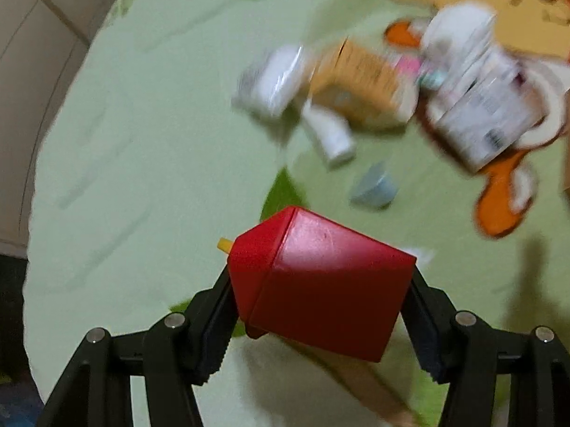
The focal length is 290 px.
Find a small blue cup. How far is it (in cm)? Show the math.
Position in the image: (374, 189)
Opposite edges: (361, 178), (391, 203)
Apparent size = √((391 - 361)² + (203 - 178)²) = 39 px
Physical size ≈ 3.4 cm
Distance from the camera = focal length × physical size / apparent size = 290 × 3.4 / 39 = 25.3 cm
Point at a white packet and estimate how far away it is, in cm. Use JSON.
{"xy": [479, 109], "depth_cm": 21.9}
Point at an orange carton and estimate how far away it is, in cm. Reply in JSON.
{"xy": [357, 81], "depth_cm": 21.7}
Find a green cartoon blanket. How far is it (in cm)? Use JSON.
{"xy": [141, 156], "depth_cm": 29.2}
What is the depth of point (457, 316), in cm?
7.5
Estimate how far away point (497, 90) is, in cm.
21.2
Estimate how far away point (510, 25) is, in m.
0.291
